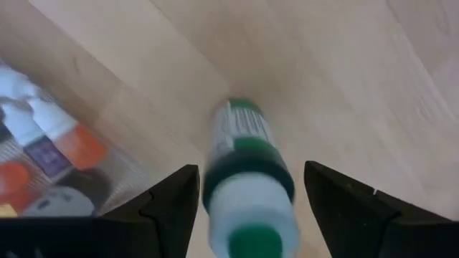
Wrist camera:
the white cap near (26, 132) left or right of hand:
Left
